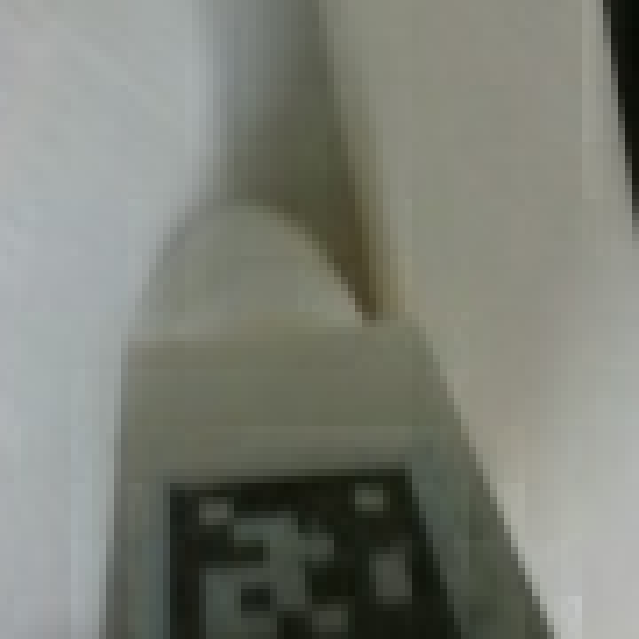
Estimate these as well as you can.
<question>What depth does the camera see the point at (74,394) at?</question>
<answer>14.9 cm</answer>
<question>Estimate how far from the lens the point at (571,39) is.</question>
<answer>12.6 cm</answer>
<question>I'd like to know which is nearer the camera: the point at (202,216) or the point at (507,152).</question>
<answer>the point at (507,152)</answer>
<question>Tell me the distance from the viewpoint to the point at (599,372).</question>
<answer>13.2 cm</answer>
<question>What is the Euclidean distance between the point at (599,372) and the point at (74,394)?</question>
<answer>6.7 cm</answer>
<question>The point at (528,60) and the point at (301,3): which one is nearer to the camera?</question>
<answer>the point at (528,60)</answer>
<question>Estimate the real-world distance between the point at (507,152) and the point at (301,3).</question>
<answer>3.4 cm</answer>
